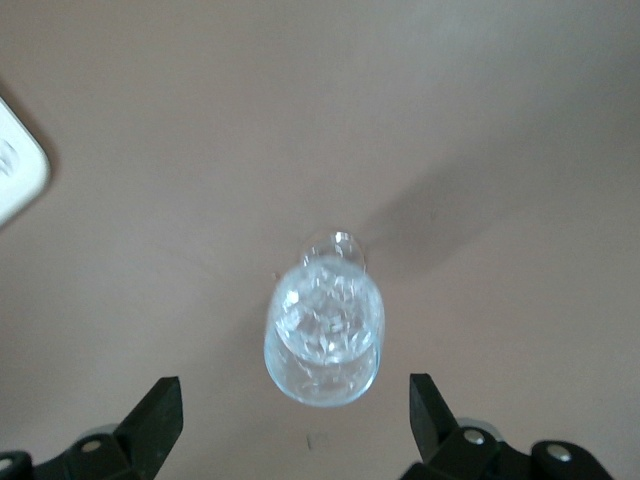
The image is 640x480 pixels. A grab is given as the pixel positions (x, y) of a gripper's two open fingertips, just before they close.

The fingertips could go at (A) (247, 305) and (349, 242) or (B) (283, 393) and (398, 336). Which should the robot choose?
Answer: B

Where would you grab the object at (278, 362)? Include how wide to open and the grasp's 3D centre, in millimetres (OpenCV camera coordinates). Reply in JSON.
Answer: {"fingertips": [[258, 345], [386, 364]], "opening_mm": 82, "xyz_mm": [0, 72, 246]}

